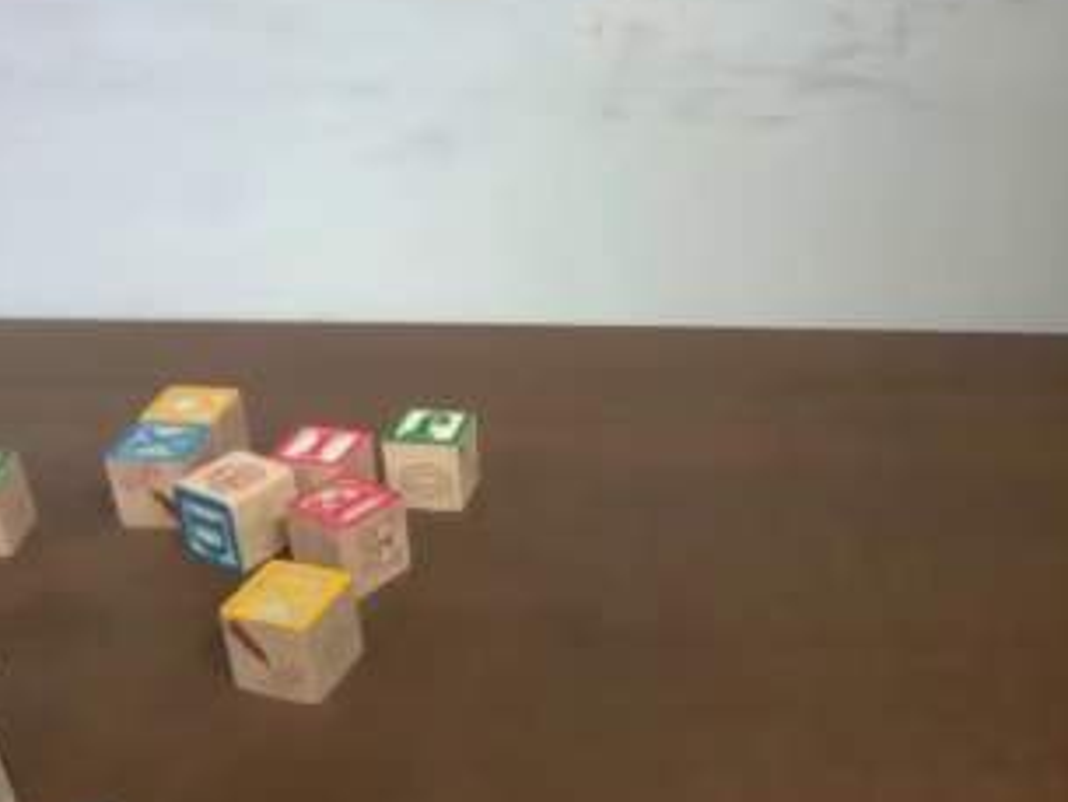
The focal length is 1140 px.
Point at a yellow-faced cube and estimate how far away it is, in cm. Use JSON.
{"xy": [288, 611], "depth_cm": 35.0}
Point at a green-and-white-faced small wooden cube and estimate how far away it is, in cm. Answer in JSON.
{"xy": [428, 446], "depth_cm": 44.7}
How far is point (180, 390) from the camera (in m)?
0.478
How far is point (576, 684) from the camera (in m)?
0.372
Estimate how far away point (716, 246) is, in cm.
61.6
